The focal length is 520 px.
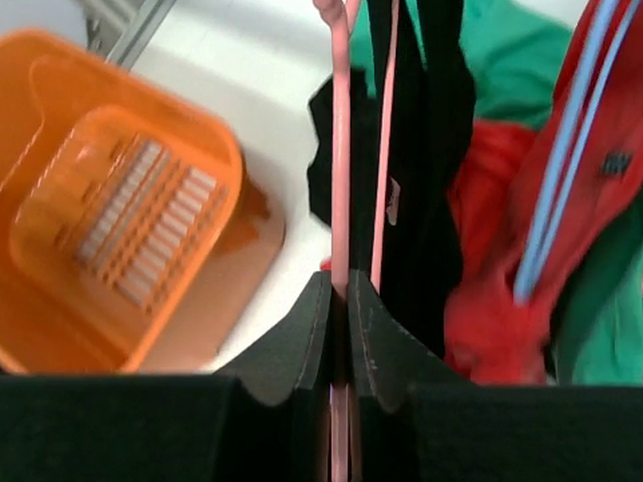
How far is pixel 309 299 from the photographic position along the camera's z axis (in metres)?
0.120

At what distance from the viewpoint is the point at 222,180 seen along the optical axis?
2.012 ft

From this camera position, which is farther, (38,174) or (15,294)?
(38,174)

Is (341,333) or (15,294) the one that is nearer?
(341,333)

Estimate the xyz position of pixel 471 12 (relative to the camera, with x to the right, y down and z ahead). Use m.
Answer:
(0.167, -0.255, 0.564)

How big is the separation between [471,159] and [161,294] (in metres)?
0.373

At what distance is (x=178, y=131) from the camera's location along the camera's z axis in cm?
61.3

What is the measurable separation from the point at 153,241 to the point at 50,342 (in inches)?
6.07

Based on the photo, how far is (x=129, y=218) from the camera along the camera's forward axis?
2.110 ft

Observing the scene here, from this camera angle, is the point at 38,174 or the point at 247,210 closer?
the point at 247,210

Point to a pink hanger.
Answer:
(341,138)

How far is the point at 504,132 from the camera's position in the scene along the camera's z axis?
0.467 meters

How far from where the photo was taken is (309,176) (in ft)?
1.940

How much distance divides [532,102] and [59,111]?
1.821 feet

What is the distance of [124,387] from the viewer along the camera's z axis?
3.5cm

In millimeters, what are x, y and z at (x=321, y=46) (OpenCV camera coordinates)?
(0, -244, 643)

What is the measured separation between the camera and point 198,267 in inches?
16.57

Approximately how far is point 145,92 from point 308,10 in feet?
0.869
